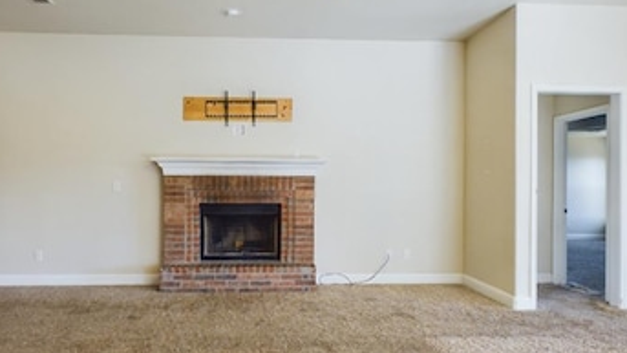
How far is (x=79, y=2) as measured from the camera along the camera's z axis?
387 centimetres

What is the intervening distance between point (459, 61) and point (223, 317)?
3.64m

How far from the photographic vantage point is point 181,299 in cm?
431

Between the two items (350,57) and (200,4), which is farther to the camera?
(350,57)

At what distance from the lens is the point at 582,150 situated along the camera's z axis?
33.5ft

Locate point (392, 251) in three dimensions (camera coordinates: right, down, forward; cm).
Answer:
(83, 81, 518)

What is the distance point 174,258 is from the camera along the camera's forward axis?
186 inches

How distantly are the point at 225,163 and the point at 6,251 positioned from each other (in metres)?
2.46

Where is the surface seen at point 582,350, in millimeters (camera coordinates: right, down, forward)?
(1769, 1145, 3259)

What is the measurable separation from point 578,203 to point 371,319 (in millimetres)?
7872

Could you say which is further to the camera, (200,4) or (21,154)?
(21,154)

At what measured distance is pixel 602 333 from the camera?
3608 millimetres

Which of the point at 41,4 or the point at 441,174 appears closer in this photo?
the point at 41,4

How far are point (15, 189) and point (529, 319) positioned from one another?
5.01 metres

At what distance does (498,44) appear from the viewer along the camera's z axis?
4.49 metres

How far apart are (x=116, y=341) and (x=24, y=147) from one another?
268 cm

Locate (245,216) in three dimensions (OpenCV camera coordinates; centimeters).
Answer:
(-75, 42, 501)

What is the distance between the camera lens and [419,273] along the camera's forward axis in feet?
17.1

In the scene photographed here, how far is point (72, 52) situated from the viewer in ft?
15.6

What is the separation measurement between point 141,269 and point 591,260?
6079 millimetres

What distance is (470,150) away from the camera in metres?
5.07
